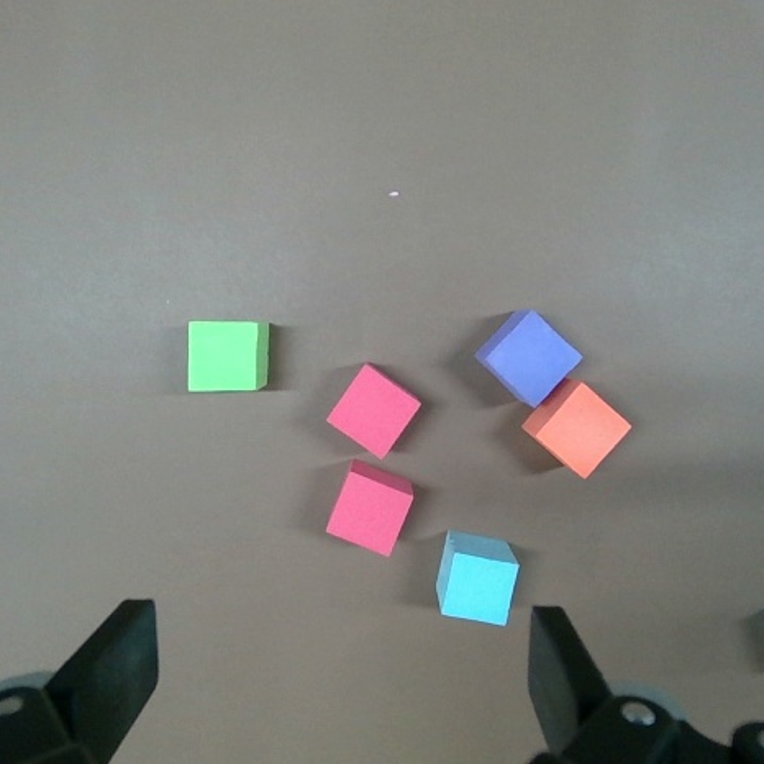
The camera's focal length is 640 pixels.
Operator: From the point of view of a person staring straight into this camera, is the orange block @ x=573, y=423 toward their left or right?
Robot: left
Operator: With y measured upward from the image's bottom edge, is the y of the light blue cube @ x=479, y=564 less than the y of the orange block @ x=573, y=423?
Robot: yes
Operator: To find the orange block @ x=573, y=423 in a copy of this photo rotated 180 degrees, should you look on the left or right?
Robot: left
